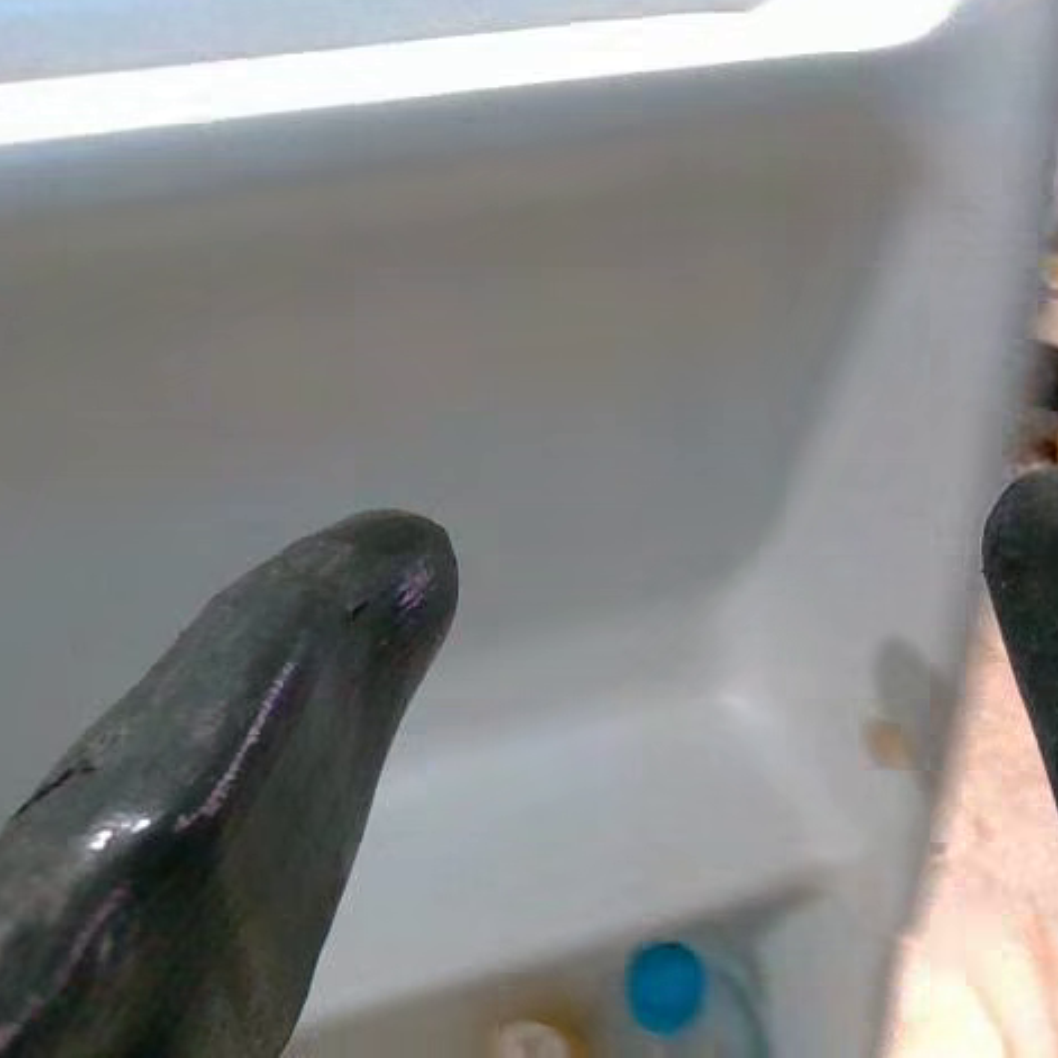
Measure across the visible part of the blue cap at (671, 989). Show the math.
Real span ≈ 3.4 cm
Opposite edges: (625, 989), (706, 989)
Span in pixels = 706 - 625 = 81 px
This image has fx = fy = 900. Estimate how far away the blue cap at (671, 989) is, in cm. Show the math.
Depth = focal length × real span / span in pixels = 900 × 3.4 / 81 = 37.8 cm
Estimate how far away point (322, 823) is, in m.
0.072
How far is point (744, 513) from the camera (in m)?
0.239
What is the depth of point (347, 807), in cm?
7.8
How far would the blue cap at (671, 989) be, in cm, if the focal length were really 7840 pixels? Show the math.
Depth = focal length × real span / span in pixels = 7840 × 3.4 / 81 = 329.1 cm
